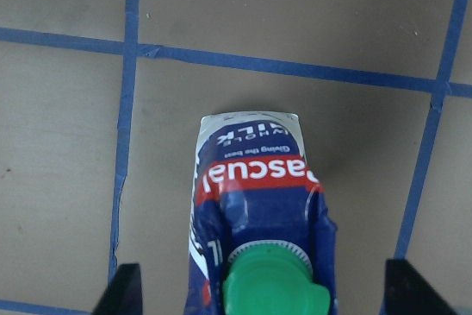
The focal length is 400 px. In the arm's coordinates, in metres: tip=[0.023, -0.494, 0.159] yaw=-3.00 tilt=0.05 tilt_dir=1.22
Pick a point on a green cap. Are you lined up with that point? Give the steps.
Green cap: at (272, 295)
Going straight down, the gripper lands at: (260, 269)
Offset right in the picture: about 0.003 m
Offset up in the picture: about 0.007 m (as if seen from straight overhead; perspective puts the point's pixel below the landing spot)
Picture right, in the arm's axes = (cos(yaw), sin(yaw)) = (cos(-3.00), sin(-3.00)) = (-0.990, -0.141)
Picture up, in the arm's axes = (-sin(yaw), cos(yaw)) = (0.141, -0.990)
Move = offset right * picture right + offset up * picture up = 0.003 * (-0.990, -0.141) + 0.007 * (0.141, -0.990) = (-0.002, -0.007) m
New position = tip + move = (0.023, -0.494) + (-0.002, -0.007) = (0.021, -0.501) m
Distance to move = sqrt((-0.002)^2 + (-0.007)^2) = 0.007 m
Lined up (within 0.02 m)? 0.007 < 0.02, so yes
